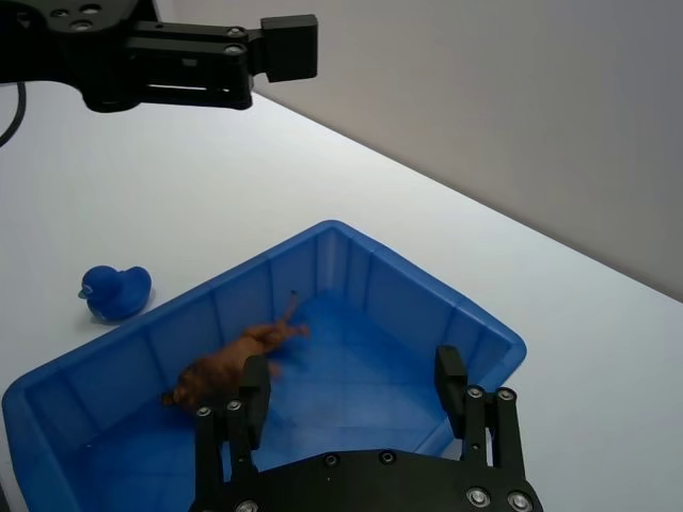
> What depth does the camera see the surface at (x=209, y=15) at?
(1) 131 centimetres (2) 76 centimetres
(2) 76 centimetres
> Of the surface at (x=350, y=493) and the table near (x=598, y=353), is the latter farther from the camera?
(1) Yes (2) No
(1) Yes
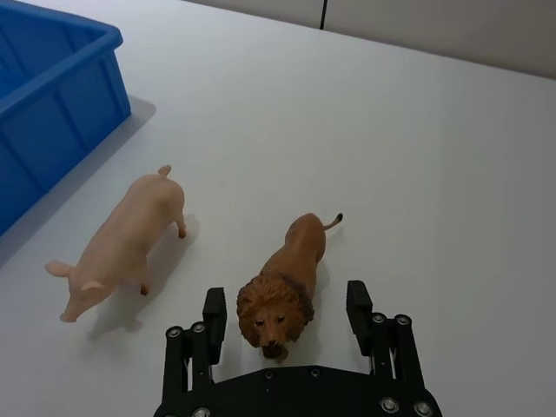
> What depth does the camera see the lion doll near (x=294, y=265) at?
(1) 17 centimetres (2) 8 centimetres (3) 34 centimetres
(1) 17 centimetres
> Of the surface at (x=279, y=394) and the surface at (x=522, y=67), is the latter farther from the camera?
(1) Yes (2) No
(1) Yes
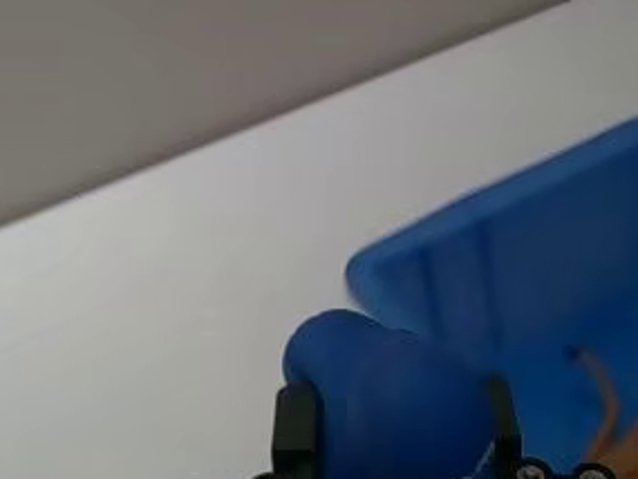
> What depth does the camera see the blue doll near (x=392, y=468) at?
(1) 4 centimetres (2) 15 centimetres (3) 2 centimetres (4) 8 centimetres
(2) 15 centimetres
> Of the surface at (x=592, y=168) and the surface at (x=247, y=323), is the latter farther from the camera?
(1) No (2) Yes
(2) Yes
